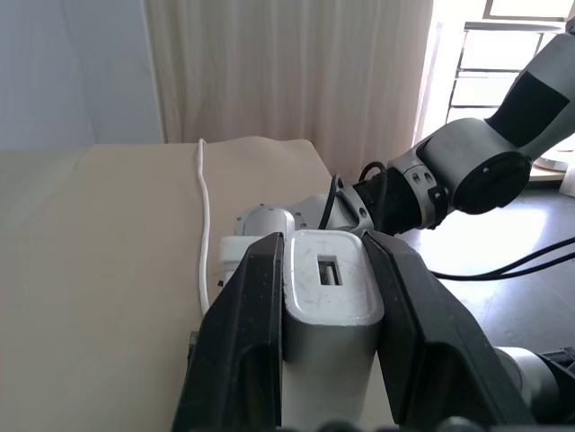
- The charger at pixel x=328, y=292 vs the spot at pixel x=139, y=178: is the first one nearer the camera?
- yep
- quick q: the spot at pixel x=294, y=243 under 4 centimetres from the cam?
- nope
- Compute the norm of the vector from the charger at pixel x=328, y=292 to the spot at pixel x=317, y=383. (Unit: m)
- About 0.023 metres, straight-line.
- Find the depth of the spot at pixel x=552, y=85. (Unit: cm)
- About 25.3 centimetres.
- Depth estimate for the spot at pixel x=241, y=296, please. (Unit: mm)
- The depth is 70 millimetres.
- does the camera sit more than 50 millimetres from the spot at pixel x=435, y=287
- yep
